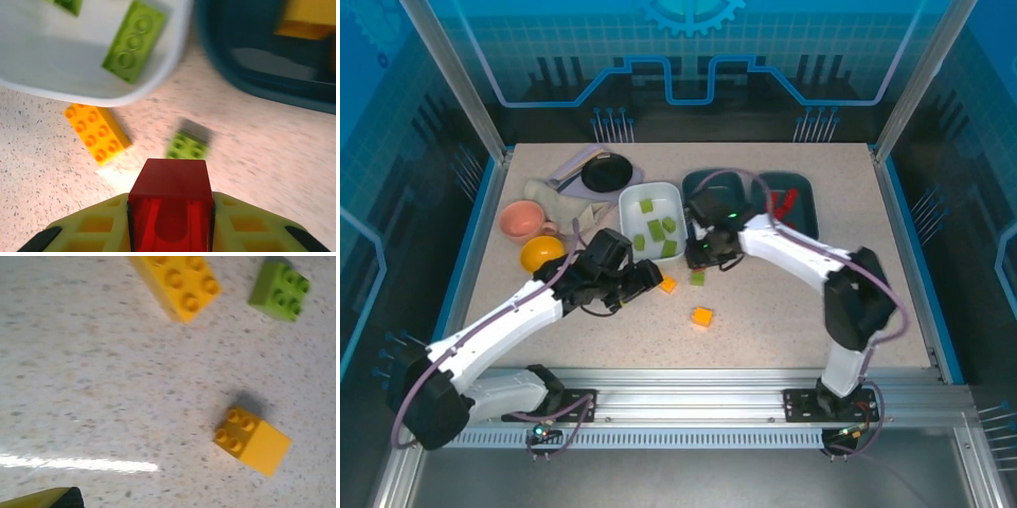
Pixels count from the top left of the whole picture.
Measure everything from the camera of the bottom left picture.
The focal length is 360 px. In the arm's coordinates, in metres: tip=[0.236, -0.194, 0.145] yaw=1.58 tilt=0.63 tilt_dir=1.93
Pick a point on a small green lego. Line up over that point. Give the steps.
Small green lego: pixel (281, 291)
Where the gripper would land: (77, 385)
Offset right in the image ≈ 0.130 m
Offset up in the image ≈ 0.048 m
Image right, in the arm's axes = (cos(yaw), sin(yaw)) = (cos(1.58), sin(1.58)) = (-0.009, 1.000)
Image up, in the arm's axes = (-sin(yaw), cos(yaw)) = (-1.000, -0.009)
Move = offset right × image right + offset up × image up = 0.130 × (-0.009, 1.000) + 0.048 × (-1.000, -0.009) = (-0.049, 0.130) m
Target = tip + move = (0.236, -0.194) + (-0.049, 0.130) = (0.187, -0.064) m
Length of the move = √((-0.049)² + 0.130²) = 0.139 m
Lined up already (within 0.02 m)? 0.139 ≥ 0.02, so no
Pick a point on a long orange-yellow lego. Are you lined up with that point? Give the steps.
Long orange-yellow lego: pixel (167, 256)
Where the gripper would land: (77, 385)
Offset right in the image ≈ 0.047 m
Offset up in the image ≈ 0.069 m
Image right, in the arm's axes = (cos(yaw), sin(yaw)) = (cos(1.58), sin(1.58)) = (-0.009, 1.000)
Image up, in the arm's axes = (-sin(yaw), cos(yaw)) = (-1.000, -0.009)
Move = offset right × image right + offset up × image up = 0.047 × (-0.009, 1.000) + 0.069 × (-1.000, -0.009) = (-0.069, 0.046) m
Target = tip + move = (0.236, -0.194) + (-0.069, 0.046) = (0.167, -0.148) m
Length of the move = √((-0.069)² + 0.046²) = 0.083 m
Lined up (within 0.02 m)? 0.083 ≥ 0.02, so no
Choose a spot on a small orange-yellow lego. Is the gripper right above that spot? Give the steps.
Small orange-yellow lego: pixel (251, 441)
Where the gripper would land: (77, 385)
Offset right in the image ≈ 0.100 m
Offset up in the image ≈ -0.048 m
Image right, in the arm's axes = (cos(yaw), sin(yaw)) = (cos(1.58), sin(1.58)) = (-0.009, 1.000)
Image up, in the arm's axes = (-sin(yaw), cos(yaw)) = (-1.000, -0.009)
Move = offset right × image right + offset up × image up = 0.100 × (-0.009, 1.000) + (-0.048) × (-1.000, -0.009) = (0.047, 0.100) m
Target = tip + move = (0.236, -0.194) + (0.047, 0.100) = (0.283, -0.094) m
Length of the move = √(0.047² + 0.100²) = 0.110 m
Lined up (within 0.02 m)? 0.110 ≥ 0.02, so no
